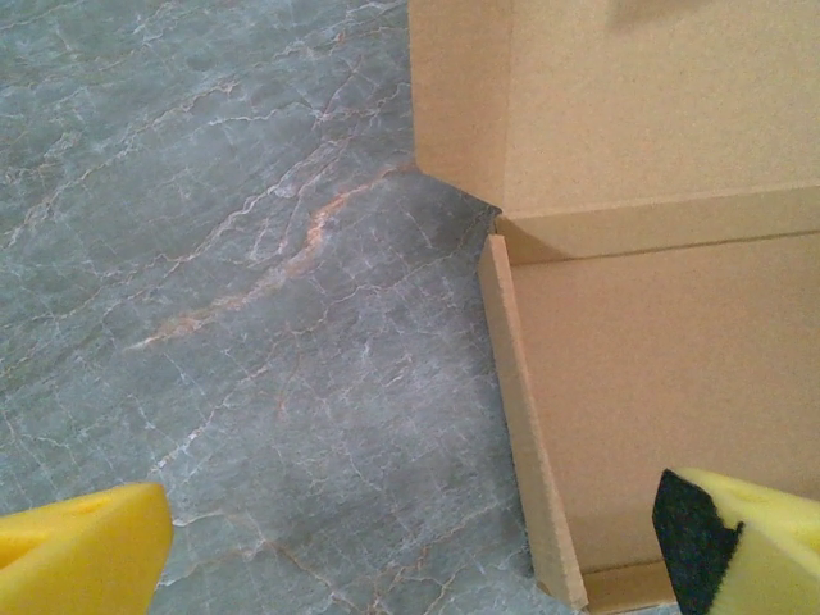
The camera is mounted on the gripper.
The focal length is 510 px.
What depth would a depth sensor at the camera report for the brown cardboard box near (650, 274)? I'd estimate 248 mm.
